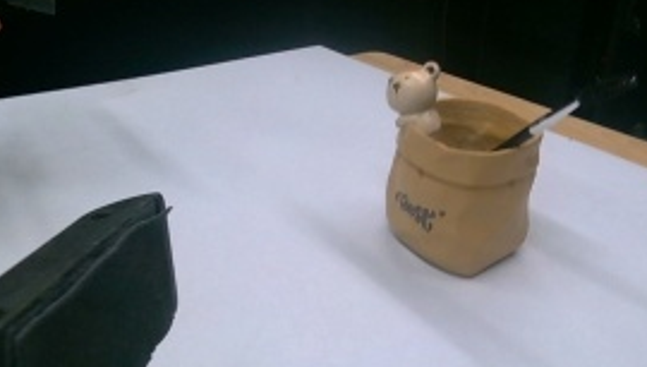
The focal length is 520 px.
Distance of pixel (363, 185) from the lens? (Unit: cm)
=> The camera is 38.0 centimetres from pixel (363, 185).
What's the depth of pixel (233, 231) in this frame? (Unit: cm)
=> Around 33.3 centimetres.
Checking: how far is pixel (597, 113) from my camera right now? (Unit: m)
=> Approximately 1.563 metres.
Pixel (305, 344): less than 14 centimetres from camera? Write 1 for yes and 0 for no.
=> 0
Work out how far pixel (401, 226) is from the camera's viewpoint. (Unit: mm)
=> 301 millimetres.
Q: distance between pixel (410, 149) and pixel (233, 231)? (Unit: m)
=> It comes to 0.127 metres.
